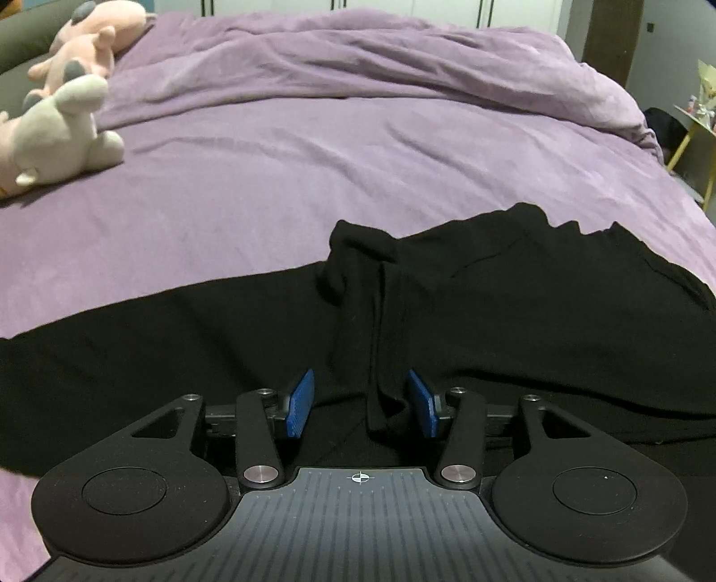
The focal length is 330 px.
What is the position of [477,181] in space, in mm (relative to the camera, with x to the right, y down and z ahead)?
(123, -118, 317)

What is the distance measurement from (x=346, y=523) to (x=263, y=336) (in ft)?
0.452

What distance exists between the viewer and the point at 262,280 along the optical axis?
0.679 ft

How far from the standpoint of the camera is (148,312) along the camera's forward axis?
0.187 meters

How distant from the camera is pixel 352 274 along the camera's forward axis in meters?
0.191

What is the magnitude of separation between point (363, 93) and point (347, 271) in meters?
0.477

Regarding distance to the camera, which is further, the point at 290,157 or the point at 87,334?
the point at 290,157

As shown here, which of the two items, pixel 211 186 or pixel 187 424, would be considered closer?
pixel 187 424

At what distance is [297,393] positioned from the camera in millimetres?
113

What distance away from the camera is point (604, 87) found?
522 mm

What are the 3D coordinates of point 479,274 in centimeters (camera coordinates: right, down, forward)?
(7.9, -1.4, 21.0)

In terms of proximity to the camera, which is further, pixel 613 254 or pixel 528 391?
pixel 613 254

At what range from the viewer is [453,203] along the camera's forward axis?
0.947ft

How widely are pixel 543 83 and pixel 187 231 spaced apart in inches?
27.60

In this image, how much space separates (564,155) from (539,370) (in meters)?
0.413

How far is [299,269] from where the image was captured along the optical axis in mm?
214

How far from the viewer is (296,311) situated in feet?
0.617

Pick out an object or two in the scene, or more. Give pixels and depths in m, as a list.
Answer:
- rumpled purple duvet (358, 58): 0.507 m
- black garment (492, 323): 0.184 m
- purple bed sheet (268, 188): 0.295 m
